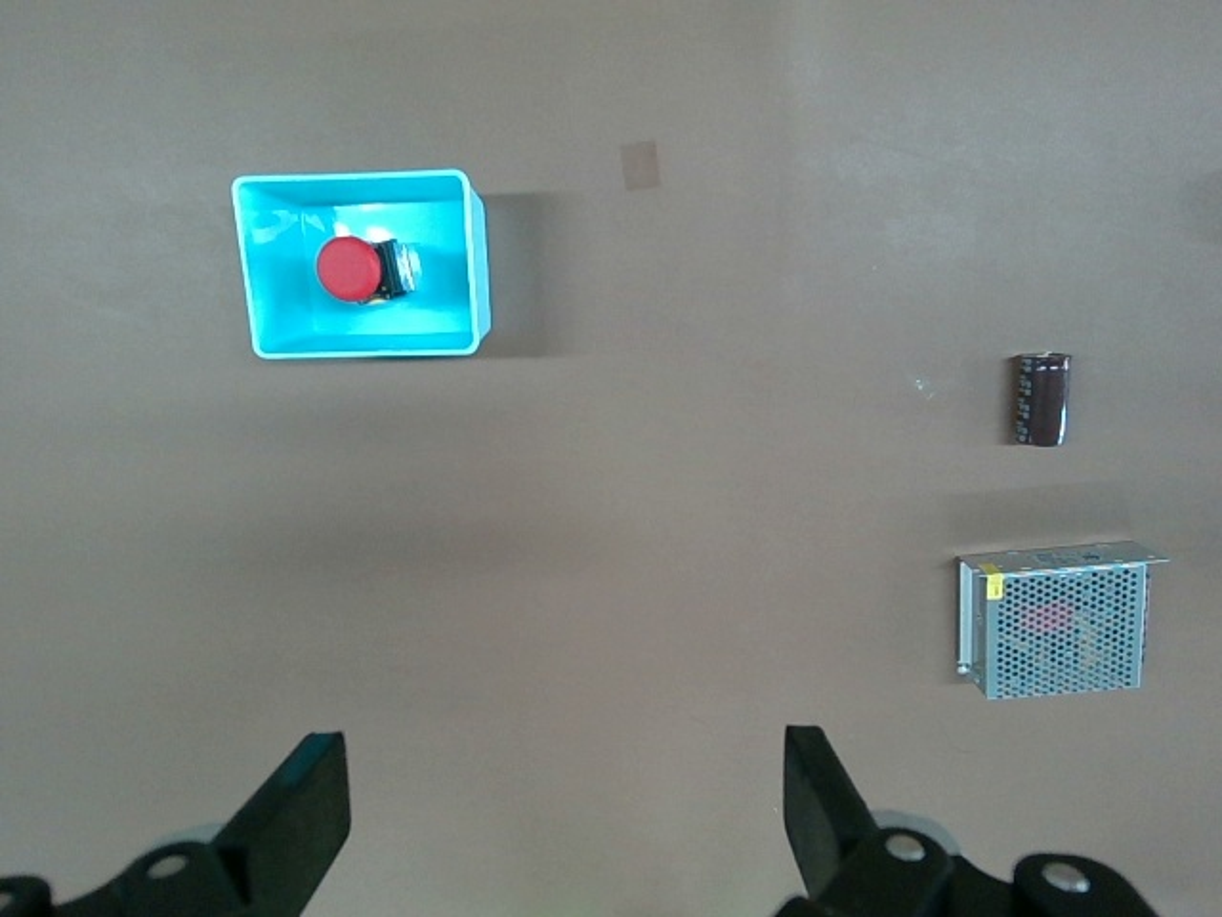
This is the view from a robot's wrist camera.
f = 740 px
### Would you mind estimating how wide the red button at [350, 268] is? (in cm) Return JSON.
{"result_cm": 4}

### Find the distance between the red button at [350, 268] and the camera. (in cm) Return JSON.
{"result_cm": 44}

